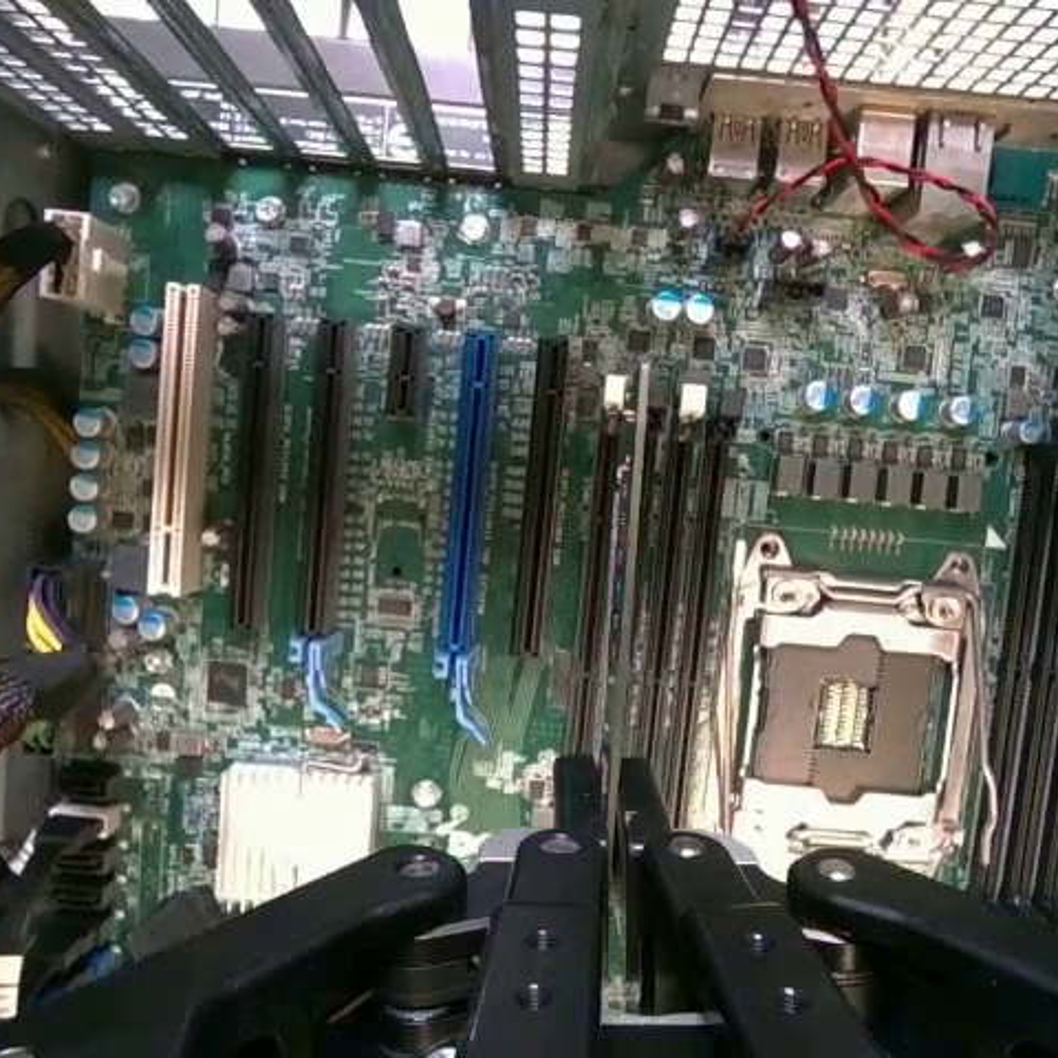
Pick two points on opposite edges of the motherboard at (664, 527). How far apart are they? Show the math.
True span ≈ 27.6 cm
Edges: (76, 539), (1019, 521)
Apparent span = √((1019 − 76)² + (539 − 521)²) = 943 px
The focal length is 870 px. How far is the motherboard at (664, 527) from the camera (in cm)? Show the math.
Depth = focal length × true span ÷ apparent span = 870 × 27.6 ÷ 943 = 25.5 cm
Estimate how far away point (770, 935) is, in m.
0.087
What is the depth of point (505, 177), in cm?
23.9
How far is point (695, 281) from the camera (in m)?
0.248
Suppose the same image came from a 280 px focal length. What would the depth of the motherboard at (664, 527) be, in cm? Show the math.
Depth = focal length × true span ÷ apparent span = 280 × 27.6 ÷ 943 = 8.2 cm
